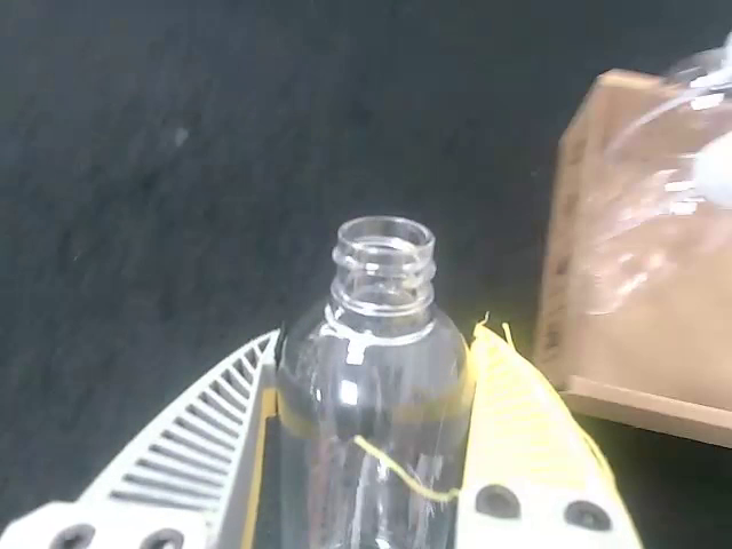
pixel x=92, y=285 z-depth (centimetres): 27.1
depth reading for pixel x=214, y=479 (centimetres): 8.8
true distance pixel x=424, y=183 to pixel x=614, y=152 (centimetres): 9.3
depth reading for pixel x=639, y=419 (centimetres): 19.8
